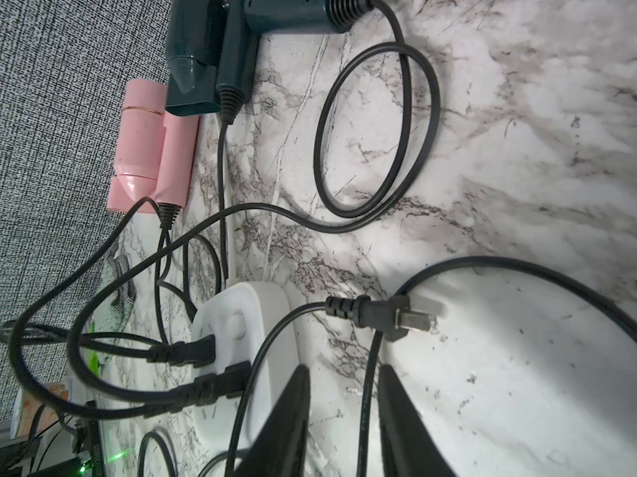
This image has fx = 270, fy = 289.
From the camera's view, which side of the white socket block @ x=243, y=312, left or right, is farther from the gripper? -> left
A crop window starts centred on the image; to bring it closer to the black plug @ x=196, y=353, should it slide left or right? -> left
